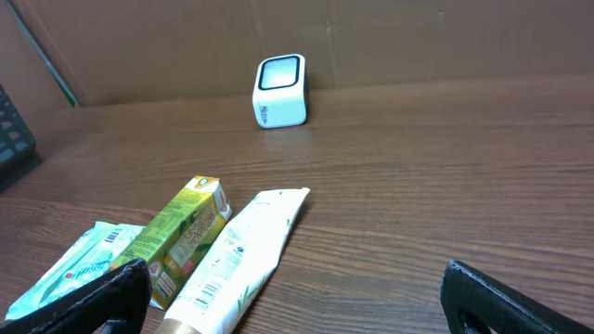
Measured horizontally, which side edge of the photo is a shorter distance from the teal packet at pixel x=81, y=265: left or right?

Left

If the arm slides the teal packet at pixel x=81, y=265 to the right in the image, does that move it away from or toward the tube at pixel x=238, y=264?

Toward

